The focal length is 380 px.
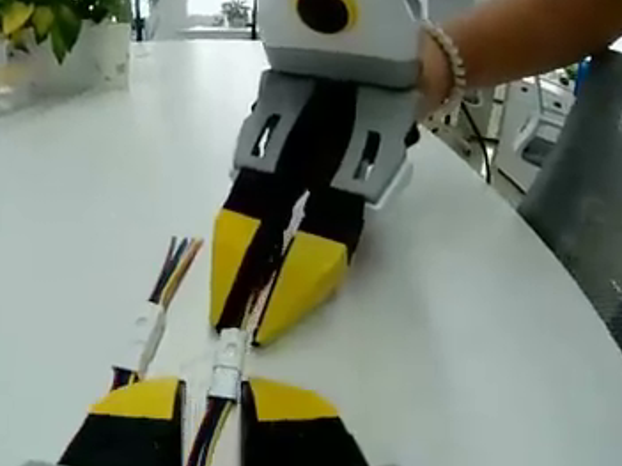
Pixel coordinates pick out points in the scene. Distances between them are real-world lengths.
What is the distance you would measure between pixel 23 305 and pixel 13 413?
61mm

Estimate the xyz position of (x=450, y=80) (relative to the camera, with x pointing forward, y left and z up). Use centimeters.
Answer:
(21.8, -9.6, 9.4)

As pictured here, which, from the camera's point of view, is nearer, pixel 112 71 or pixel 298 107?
pixel 298 107

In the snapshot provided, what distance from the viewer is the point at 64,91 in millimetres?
480

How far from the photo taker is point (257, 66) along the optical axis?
790 mm

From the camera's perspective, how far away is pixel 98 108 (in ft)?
1.36

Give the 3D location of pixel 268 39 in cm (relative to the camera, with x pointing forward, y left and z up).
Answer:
(15.7, 1.6, 8.9)

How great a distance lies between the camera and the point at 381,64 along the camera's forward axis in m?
0.15

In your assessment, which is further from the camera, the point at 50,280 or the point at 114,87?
the point at 114,87

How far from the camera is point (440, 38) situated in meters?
0.21

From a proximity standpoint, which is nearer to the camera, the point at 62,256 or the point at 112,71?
the point at 62,256

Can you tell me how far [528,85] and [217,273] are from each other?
9.569ft

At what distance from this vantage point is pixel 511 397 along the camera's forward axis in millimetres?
134

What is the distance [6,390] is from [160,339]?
6.8cm

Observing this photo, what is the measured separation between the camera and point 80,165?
0.864ft

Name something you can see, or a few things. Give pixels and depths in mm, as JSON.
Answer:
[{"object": "white pot", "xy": [78, 64], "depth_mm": 466}, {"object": "white plastic JST connector", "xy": [225, 367], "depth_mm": 125}]

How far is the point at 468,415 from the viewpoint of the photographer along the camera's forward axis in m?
0.13

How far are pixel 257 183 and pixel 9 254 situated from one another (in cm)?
14.7
